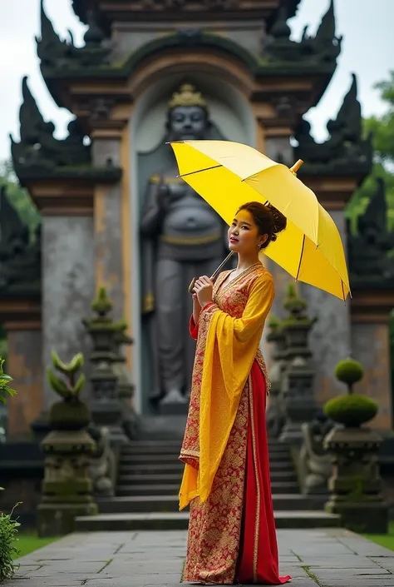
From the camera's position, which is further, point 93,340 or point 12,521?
point 93,340

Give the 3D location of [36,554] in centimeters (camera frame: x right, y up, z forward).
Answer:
(-124, -202, 884)

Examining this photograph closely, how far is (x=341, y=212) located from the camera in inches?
674

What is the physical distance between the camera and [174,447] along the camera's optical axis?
15.1 m

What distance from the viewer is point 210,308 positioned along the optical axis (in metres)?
6.52

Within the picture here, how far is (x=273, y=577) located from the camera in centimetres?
620

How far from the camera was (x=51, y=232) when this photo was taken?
17.1 metres

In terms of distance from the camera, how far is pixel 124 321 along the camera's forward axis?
15.8 m

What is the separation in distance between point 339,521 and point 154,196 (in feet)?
21.9

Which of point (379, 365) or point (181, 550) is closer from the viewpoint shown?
point (181, 550)

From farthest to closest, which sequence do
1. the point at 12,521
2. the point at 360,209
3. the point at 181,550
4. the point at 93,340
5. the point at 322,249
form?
the point at 360,209, the point at 93,340, the point at 181,550, the point at 12,521, the point at 322,249

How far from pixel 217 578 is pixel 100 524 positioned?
564cm

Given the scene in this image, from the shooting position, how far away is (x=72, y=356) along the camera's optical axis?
55.0ft

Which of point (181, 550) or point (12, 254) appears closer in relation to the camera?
point (181, 550)

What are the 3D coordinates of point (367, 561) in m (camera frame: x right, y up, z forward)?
(1.17, -1.83, 7.80)

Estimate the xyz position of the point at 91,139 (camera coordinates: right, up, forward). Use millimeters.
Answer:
(-1575, 2303, 17094)

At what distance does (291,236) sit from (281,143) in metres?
10.1

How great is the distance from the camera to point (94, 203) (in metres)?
17.1

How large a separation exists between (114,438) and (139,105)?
5.36 m

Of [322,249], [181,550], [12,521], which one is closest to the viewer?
[322,249]

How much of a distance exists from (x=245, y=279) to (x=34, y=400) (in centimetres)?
1127

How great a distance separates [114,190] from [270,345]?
10.7 ft

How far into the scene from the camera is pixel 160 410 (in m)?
16.4
